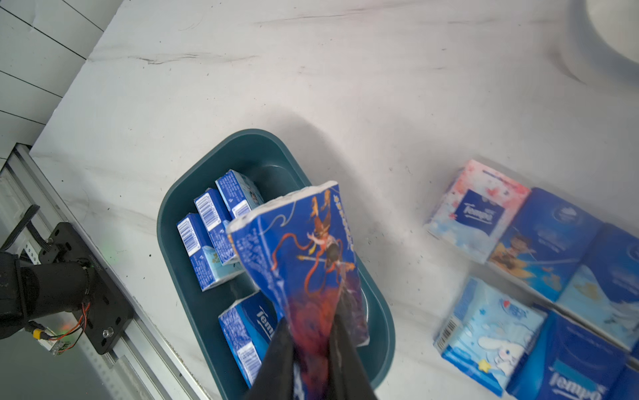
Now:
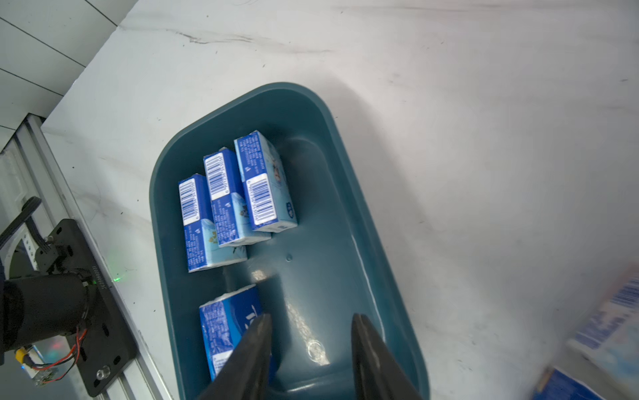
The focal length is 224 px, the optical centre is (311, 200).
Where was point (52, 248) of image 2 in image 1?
[53, 247]
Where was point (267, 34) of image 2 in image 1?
[208, 50]
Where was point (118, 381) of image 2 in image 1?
[121, 339]
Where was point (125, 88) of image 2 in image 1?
[99, 109]
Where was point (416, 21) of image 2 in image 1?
[312, 26]
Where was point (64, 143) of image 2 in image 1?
[52, 162]
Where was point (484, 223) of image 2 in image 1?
[368, 160]
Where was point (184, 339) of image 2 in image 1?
moved
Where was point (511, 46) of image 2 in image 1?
[375, 36]
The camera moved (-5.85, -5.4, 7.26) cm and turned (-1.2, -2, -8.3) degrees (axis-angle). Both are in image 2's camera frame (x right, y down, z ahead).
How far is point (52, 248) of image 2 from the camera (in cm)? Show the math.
Match in image 1: (53, 247)
Lens distortion: small
Corrected for the turn = (53, 247) rotated by (1.2, 2, 8.3) degrees = (68, 205)
Parallax in y = 205 - 248 = -43 px
Pixels from centre = 205 - 200 = 5 px
Depth = (focal length · move down - pixels from centre · move ahead) / parallax = (224 · (-5.4) - 5 · 7.26) / (-43) = (-1209.6 - 36.3) / (-43) = -1245.9 / (-43) = 29.0 cm
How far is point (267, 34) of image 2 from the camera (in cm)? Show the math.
Match in image 1: (208, 50)
Lens distortion: small, but non-square pixels can throw off triangulation
Depth by eye ≈ 26.2 cm
